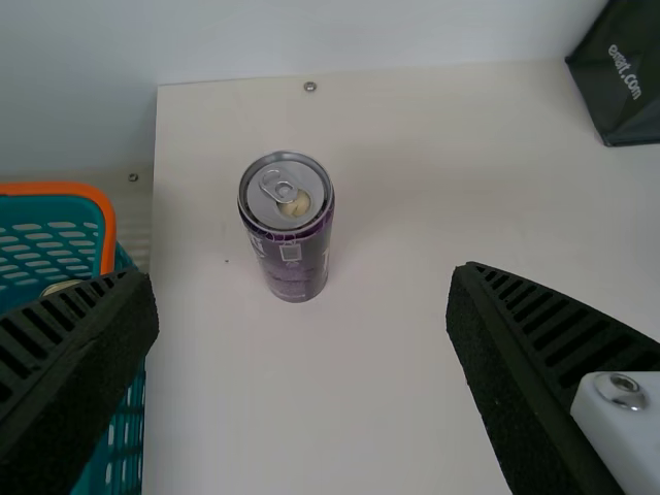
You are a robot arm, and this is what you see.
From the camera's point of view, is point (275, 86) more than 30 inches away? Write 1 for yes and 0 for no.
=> 0
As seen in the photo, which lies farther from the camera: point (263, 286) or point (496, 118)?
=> point (496, 118)
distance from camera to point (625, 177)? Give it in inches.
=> 16.9
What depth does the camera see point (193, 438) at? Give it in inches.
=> 12.6
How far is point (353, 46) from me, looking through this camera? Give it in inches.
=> 17.3
